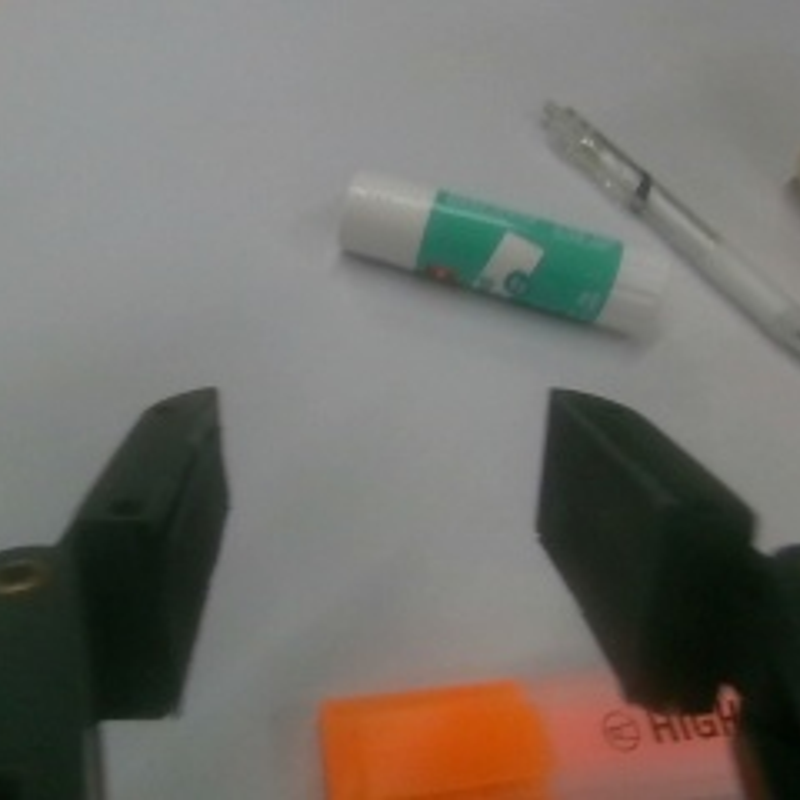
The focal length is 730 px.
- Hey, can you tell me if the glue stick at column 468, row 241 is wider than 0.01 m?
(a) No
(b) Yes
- b
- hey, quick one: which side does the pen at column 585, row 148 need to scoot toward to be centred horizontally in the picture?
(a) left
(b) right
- a
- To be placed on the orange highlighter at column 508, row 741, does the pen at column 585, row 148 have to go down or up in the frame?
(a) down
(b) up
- a
